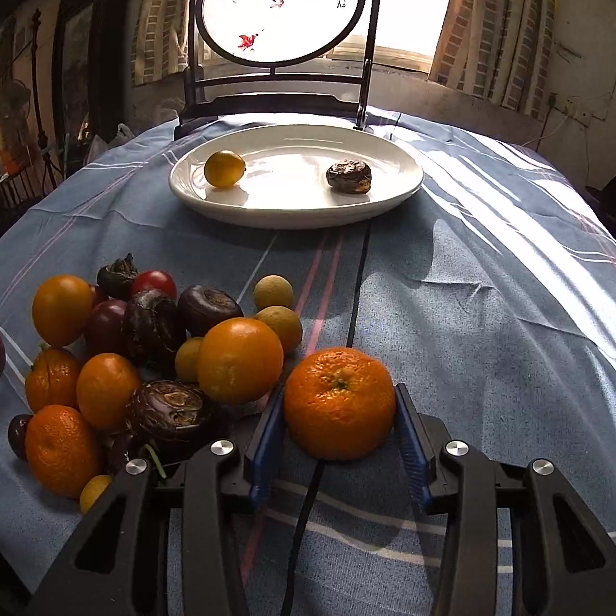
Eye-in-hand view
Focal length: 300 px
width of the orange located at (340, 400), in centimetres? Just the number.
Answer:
4.2
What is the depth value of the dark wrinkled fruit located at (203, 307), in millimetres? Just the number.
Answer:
135
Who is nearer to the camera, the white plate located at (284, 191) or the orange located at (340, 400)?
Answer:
orange
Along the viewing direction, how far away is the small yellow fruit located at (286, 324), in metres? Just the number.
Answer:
0.143
